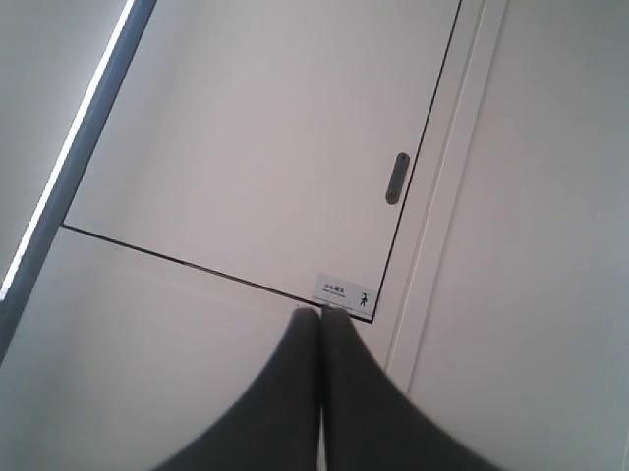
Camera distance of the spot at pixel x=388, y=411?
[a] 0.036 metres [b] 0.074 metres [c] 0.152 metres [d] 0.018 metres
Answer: b
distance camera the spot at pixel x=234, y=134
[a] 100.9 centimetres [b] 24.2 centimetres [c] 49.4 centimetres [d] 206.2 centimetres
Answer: a
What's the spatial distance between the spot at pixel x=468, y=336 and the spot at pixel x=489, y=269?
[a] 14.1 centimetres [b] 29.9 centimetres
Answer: a
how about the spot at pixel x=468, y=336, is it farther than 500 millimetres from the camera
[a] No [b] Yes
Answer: b
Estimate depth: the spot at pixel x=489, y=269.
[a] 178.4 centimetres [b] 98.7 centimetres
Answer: b
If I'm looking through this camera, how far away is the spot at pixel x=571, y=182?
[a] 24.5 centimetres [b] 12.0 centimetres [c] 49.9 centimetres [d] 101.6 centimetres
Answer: d
